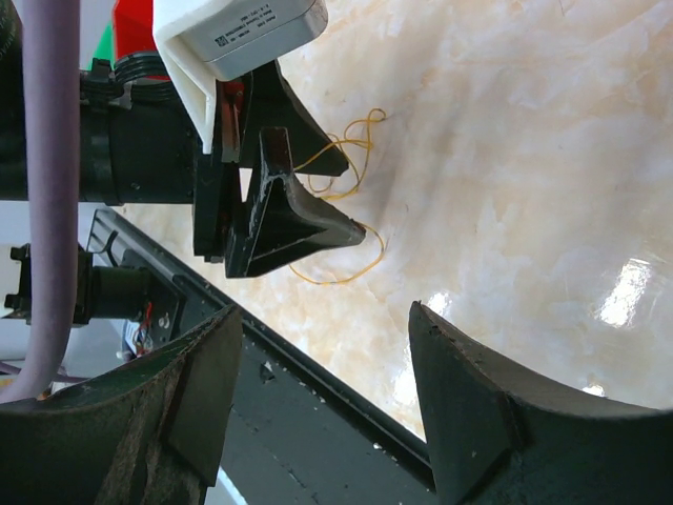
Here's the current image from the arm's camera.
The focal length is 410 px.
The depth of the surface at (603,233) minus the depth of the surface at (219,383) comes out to 2.7 in.
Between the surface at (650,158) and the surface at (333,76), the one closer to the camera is the surface at (650,158).
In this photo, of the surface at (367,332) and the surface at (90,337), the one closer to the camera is the surface at (367,332).
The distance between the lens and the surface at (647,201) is 6.9 in.
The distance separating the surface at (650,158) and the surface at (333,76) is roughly 9.0 in.
